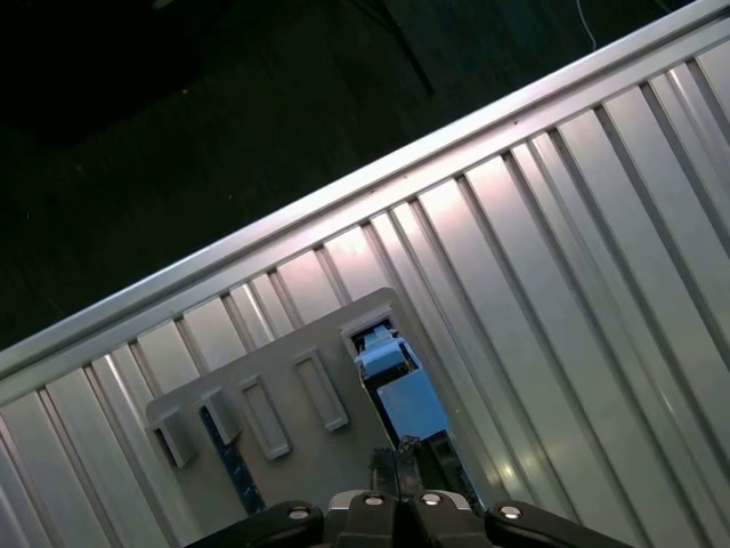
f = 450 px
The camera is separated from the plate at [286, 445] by 12.6 inches.
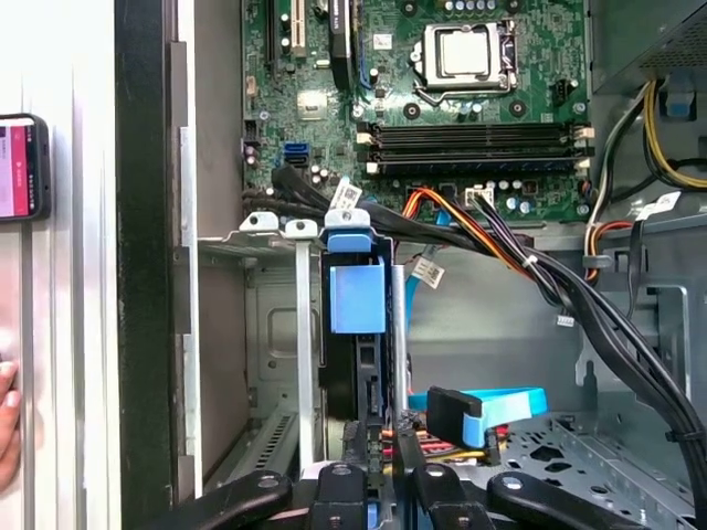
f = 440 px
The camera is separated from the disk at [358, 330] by 6.6 inches.
